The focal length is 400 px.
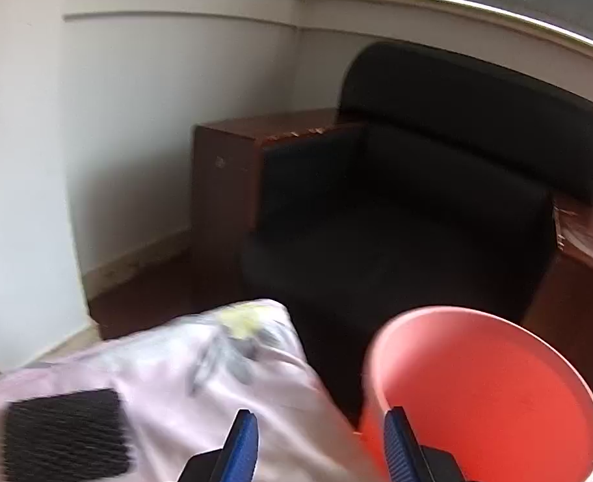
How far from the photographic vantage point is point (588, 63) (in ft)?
2.819

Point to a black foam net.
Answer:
[65, 439]

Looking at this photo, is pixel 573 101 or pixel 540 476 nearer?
pixel 540 476

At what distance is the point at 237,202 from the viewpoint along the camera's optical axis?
0.817m

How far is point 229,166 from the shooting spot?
797mm

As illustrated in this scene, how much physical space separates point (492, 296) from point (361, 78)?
75.4 centimetres

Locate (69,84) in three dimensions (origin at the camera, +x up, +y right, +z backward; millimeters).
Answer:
(427, -575, -853)

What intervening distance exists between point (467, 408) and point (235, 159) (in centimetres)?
61.0

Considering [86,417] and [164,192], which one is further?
[164,192]

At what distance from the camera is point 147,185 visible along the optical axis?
1.205 m

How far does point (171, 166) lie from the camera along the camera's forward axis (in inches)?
49.41

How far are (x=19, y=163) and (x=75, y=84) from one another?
0.355 meters

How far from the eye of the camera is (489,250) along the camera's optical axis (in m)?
0.931

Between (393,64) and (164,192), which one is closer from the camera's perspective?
(393,64)

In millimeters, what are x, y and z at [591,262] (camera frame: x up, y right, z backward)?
(-10, 432, -476)

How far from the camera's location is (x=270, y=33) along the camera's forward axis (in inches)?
52.96

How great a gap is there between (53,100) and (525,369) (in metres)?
0.864

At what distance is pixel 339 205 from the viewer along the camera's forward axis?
1003mm
